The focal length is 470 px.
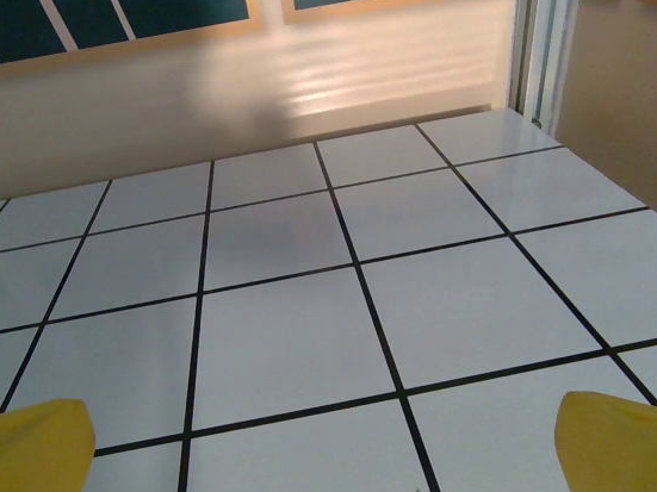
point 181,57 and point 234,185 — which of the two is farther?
point 181,57

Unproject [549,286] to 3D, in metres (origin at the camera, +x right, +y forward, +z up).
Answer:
(0.123, 0.266, -0.023)

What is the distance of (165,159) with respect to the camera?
480mm

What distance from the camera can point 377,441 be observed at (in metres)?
0.201

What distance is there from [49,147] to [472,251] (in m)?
0.412

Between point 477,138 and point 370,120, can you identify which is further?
point 370,120

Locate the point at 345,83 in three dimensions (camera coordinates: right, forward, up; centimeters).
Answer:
(1.7, 47.3, 16.2)

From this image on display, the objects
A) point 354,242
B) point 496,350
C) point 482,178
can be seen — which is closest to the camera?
point 496,350

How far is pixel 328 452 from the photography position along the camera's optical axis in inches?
7.85

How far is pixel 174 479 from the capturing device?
195 mm

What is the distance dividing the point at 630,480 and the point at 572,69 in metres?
0.465

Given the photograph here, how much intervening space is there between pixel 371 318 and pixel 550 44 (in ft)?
1.165

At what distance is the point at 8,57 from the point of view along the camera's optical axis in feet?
1.345

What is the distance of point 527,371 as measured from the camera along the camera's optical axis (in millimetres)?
222

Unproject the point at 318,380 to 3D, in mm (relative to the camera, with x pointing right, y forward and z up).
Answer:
(-5, 230, -66)

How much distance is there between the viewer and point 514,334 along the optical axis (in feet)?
0.791

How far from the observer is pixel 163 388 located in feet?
0.772

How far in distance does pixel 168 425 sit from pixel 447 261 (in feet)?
0.600

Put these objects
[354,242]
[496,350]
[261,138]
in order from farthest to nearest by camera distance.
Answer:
1. [261,138]
2. [354,242]
3. [496,350]

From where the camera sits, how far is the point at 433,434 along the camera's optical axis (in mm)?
201

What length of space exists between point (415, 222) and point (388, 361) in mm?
125

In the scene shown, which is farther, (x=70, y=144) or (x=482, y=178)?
(x=70, y=144)

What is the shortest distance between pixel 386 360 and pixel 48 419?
0.580 feet
